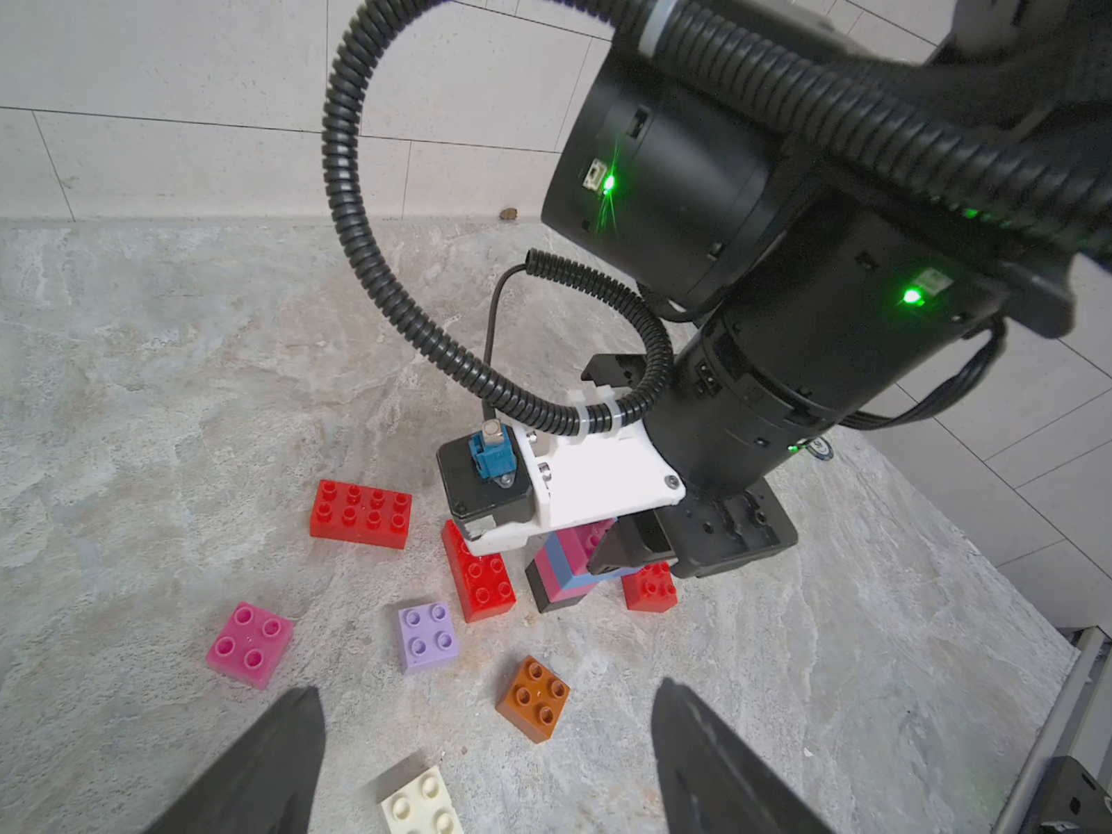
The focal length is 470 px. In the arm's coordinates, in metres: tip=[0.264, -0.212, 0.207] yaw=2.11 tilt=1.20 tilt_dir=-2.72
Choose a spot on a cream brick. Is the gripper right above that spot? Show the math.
Cream brick: at (424, 802)
Spot straight below the gripper: (386, 796)
Error right in the picture ~ 0.019 m
Error up in the picture ~ -0.002 m
Picture right, in the arm's axes = (cos(yaw), sin(yaw)) = (cos(2.11), sin(2.11)) = (-0.513, 0.858)
Picture up, in the arm's axes = (-sin(yaw), cos(yaw)) = (-0.858, -0.513)
Move = error right * picture right + error up * picture up = 0.019 * (-0.513, 0.858) + (-0.002) * (-0.858, -0.513) = (-0.008, 0.017) m
New position = tip + move = (0.264, -0.212) + (-0.008, 0.017) = (0.256, -0.195) m
Distance to move = sqrt((-0.008)**2 + 0.017**2) = 0.019 m
Lined up (within 0.02 m)? 0.019 < 0.02, so yes
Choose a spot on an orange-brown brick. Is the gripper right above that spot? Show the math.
Orange-brown brick: at (533, 697)
Spot straight below the gripper: (386, 796)
Error right in the picture ~ 0.077 m
Error up in the picture ~ 0.045 m
Picture right, in the arm's axes = (cos(yaw), sin(yaw)) = (cos(2.11), sin(2.11)) = (-0.513, 0.858)
Picture up, in the arm's axes = (-sin(yaw), cos(yaw)) = (-0.858, -0.513)
Move = error right * picture right + error up * picture up = 0.077 * (-0.513, 0.858) + 0.045 * (-0.858, -0.513) = (-0.078, 0.043) m
New position = tip + move = (0.264, -0.212) + (-0.078, 0.043) = (0.186, -0.169) m
Distance to move = sqrt((-0.078)**2 + 0.043**2) = 0.089 m
Lined up (within 0.02 m)? 0.089 >= 0.02, so no
